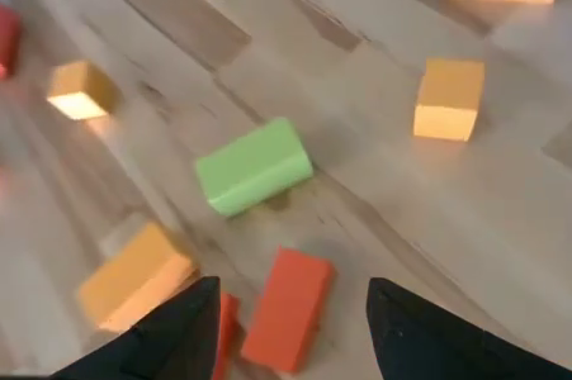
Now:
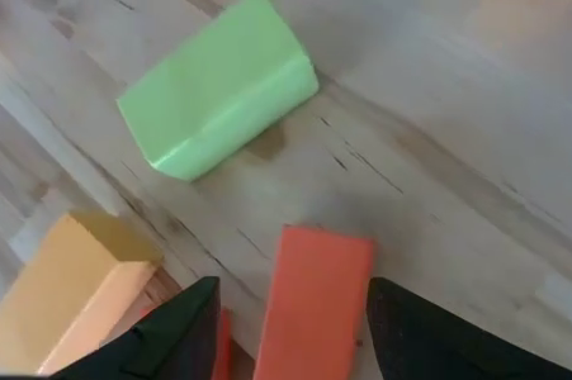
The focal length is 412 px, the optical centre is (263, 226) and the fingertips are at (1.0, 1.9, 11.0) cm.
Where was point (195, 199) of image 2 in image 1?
[227, 229]
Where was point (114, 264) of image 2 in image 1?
[166, 264]
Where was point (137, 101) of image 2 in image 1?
[208, 165]
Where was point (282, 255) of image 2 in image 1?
[275, 268]
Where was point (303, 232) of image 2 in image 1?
[290, 254]
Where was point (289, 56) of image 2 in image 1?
[297, 154]
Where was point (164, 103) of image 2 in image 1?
[223, 168]
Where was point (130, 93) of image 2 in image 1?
[204, 160]
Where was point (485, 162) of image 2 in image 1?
[406, 230]
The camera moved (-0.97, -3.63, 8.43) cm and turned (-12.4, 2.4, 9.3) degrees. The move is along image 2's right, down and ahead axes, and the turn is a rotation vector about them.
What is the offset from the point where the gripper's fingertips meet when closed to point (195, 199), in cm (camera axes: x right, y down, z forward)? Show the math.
Match in image 1: (227, 229)
Lens distortion: small
Corrected for the turn = (227, 229) rotated by (12.4, -2.4, -9.3) degrees = (202, 146)
Disparity in y = 146 - 199 = -53 px
Pixels from centre = 146 - 226 = -80 px
Depth = (focal length · move down - pixels from centre · move ahead) / disparity = (412 · (-3.63) - (-80) · 8.43) / (-53) = (-1495.56 - (-674.4)) / (-53) = -821.16 / (-53) = 15.5 cm
Right of the camera = (x - centre x) · depth / focal length = (195 - 263) · 15.5 / 412 = -2.6 cm
Down from the camera = (y - centre y) · depth / focal length = (199 - 226) · 15.5 / 412 = -1.0 cm
From the fingertips = (right, down, depth) - fingertips = (-2.6, -1.0, 15.5) - (1.0, 1.9, 11.0) = (-3.6, -2.9, 4.5) cm
Between the fingers? no
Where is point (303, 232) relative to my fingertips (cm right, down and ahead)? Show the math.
Match in image 1: (290, 254)
Lens distortion: small
Corrected for the turn = (290, 254) rotated by (12.4, -2.4, -9.3) degrees = (270, 161)
Disparity in y = 161 - 232 = -71 px
Pixels from centre = 161 - 226 = -65 px
Depth = (focal length · move down - pixels from centre · move ahead) / disparity = (412 · (-3.63) - (-65) · 8.43) / (-71) = (-1495.56 - (-547.95)) / (-71) = -947.61 / (-71) = 13.3 cm
Right of the camera = (x - centre x) · depth / focal length = (303 - 263) · 13.3 / 412 = 1.3 cm
Down from the camera = (y - centre y) · depth / focal length = (232 - 226) · 13.3 / 412 = 0.2 cm
From the fingertips = (right, down, depth) - fingertips = (1.3, 0.2, 13.3) - (1.0, 1.9, 11.0) = (0.3, -1.7, 2.3) cm
Between the fingers? no
